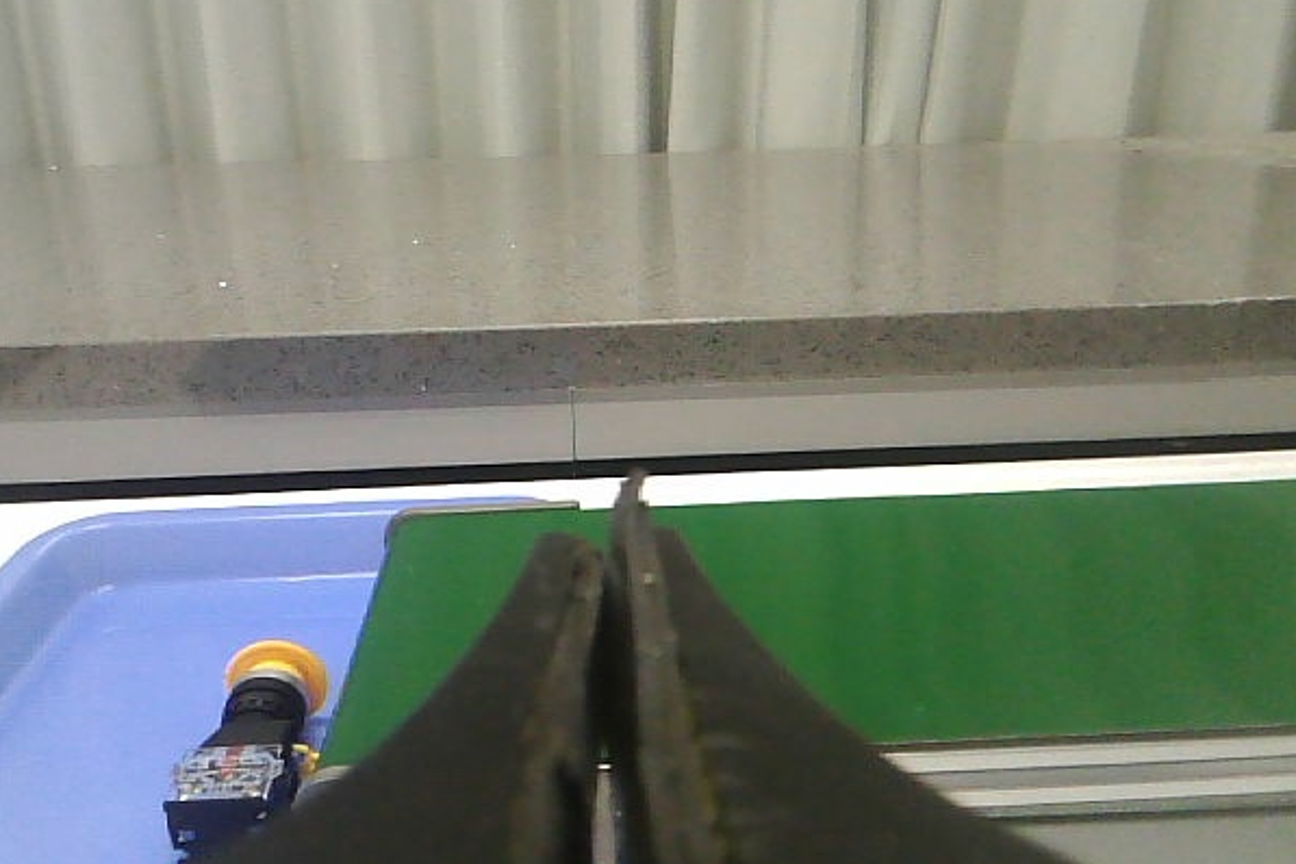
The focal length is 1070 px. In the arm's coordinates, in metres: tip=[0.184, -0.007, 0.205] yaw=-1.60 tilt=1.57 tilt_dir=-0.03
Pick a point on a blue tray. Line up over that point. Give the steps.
Blue tray: pixel (40, 754)
Spot straight below the gripper: below the picture
Error right in the picture ≈ -0.210 m
Error up in the picture ≈ 0.232 m
Picture right, in the arm's axes = (cos(yaw), sin(yaw)) = (cos(-1.60), sin(-1.60)) = (-0.029, -1.000)
Picture up, in the arm's axes = (-sin(yaw), cos(yaw)) = (1.000, -0.029)
Move = error right · picture right + error up · picture up = -0.210 · (-0.029, -1.000) + 0.232 · (1.000, -0.029) = (0.238, 0.203) m
New position = tip + move = (0.184, -0.007) + (0.238, 0.203) = (0.422, 0.196) m
Distance to move = √(0.238² + 0.203²) = 0.313 m
Lined up to begin with (within 0.02 m)? 0.313 ≥ 0.02, so no
